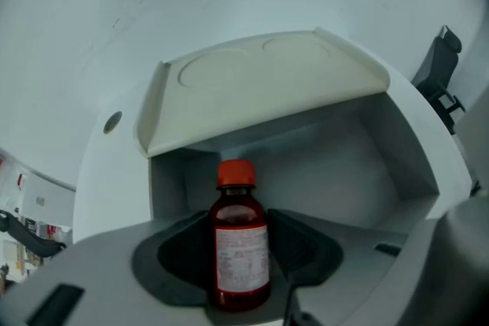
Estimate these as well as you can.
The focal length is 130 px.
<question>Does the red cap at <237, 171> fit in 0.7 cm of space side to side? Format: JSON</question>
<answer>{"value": false}</answer>
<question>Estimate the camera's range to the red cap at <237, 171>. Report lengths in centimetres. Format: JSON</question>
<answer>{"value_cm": 10}</answer>
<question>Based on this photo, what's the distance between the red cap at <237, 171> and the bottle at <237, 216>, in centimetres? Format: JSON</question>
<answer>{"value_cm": 3}</answer>
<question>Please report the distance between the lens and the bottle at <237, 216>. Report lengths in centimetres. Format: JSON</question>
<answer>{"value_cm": 8}</answer>
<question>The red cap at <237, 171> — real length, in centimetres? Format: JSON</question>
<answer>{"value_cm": 3}</answer>
